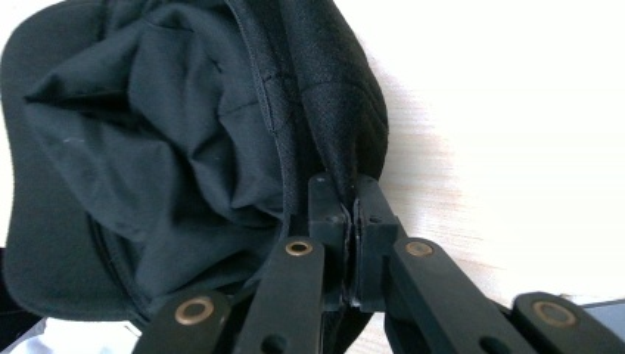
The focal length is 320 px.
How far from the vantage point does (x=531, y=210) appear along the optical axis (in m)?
0.15

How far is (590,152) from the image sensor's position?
139 millimetres

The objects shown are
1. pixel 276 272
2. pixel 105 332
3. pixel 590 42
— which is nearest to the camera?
pixel 276 272

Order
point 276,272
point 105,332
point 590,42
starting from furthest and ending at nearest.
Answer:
point 105,332 → point 590,42 → point 276,272

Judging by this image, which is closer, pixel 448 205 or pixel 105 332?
pixel 448 205

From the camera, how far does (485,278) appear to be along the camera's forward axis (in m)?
0.16

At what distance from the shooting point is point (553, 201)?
14.7 cm

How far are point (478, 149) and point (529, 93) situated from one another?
0.03 meters

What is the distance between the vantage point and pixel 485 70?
0.15 metres

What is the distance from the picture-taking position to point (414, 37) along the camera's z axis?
0.16m

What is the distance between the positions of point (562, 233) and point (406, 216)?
0.07 m

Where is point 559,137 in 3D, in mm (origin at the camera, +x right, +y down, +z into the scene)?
(111, -17, 143)

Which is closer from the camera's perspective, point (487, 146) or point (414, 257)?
point (414, 257)

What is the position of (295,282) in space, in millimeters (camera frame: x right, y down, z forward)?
(-3, 21, 63)

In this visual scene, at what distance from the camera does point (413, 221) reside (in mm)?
173

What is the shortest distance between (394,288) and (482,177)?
0.11 metres

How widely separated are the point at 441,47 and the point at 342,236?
0.407 ft

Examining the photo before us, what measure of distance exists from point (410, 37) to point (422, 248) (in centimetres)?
12.9

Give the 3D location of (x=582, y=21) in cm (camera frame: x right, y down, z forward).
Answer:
(11.6, -6.6, 13.6)

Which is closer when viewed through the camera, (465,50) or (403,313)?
(403,313)

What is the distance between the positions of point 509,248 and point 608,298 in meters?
0.04

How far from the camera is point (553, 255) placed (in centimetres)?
14.9

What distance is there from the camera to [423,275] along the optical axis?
64 mm
